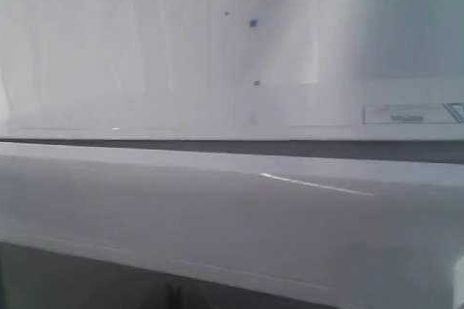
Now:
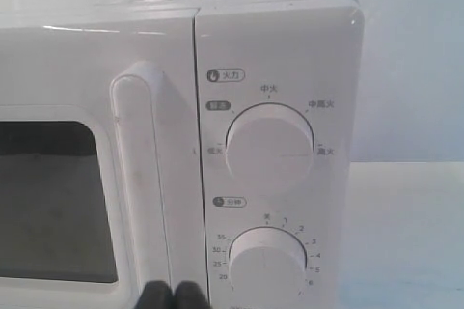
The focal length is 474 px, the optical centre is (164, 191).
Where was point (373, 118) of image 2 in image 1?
out of view
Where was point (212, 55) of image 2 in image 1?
out of view
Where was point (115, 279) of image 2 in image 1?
out of view
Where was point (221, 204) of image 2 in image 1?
out of view
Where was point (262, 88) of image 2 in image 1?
out of view
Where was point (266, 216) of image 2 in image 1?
out of view
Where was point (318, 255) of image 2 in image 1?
out of view
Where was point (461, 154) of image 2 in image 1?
out of view
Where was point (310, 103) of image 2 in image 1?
out of view
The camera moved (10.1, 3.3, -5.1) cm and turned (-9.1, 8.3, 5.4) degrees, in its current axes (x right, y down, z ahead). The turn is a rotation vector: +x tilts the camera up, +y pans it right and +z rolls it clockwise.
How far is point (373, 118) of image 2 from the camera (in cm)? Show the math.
Same point in image 1: out of view, so can't triangulate
Depth by eye ≈ 67.2 cm
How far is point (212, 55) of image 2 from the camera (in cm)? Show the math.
Same point in image 1: out of view, so can't triangulate
Depth by eye ≈ 23.4 cm
